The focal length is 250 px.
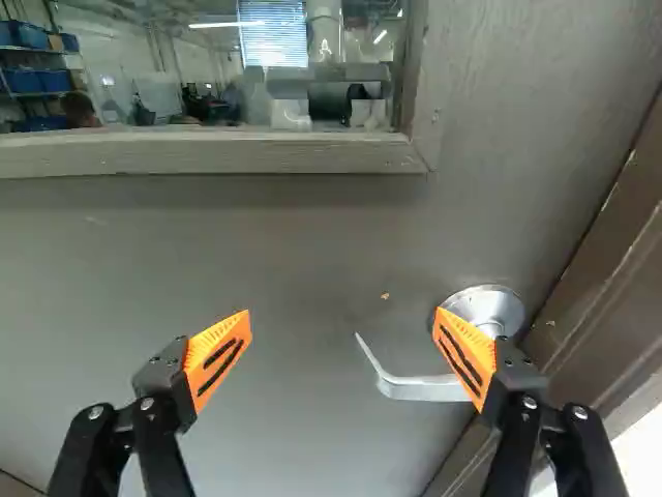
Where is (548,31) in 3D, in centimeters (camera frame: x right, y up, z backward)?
(11.6, 12.7, -13.1)

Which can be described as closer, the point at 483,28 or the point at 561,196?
the point at 483,28

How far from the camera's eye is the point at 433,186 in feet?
0.580

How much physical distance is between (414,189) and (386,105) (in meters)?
0.058

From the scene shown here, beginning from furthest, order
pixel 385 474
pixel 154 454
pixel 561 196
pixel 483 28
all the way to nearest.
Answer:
pixel 385 474, pixel 561 196, pixel 483 28, pixel 154 454

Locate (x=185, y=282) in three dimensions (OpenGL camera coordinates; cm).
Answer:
(-13.8, -2.0, -22.1)

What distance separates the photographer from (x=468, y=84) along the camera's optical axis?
0.474ft

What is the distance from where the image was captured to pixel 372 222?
191 mm

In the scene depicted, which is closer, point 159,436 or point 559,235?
point 159,436

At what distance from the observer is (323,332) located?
0.257 meters

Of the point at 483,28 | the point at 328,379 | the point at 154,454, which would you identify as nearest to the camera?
the point at 154,454

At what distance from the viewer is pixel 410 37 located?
140 millimetres

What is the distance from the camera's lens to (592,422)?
0.093 metres

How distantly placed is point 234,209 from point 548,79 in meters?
0.220

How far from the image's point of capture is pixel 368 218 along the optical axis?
190 mm

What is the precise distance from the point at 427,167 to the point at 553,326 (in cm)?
19.5

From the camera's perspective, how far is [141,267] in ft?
0.698

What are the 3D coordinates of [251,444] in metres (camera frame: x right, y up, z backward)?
(-0.141, -0.297, -0.393)

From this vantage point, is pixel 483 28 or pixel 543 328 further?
pixel 543 328

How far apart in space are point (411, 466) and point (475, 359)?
1.532 ft

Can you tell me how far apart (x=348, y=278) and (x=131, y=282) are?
0.194 m

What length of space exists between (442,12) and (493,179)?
103 mm

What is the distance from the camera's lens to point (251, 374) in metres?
0.293
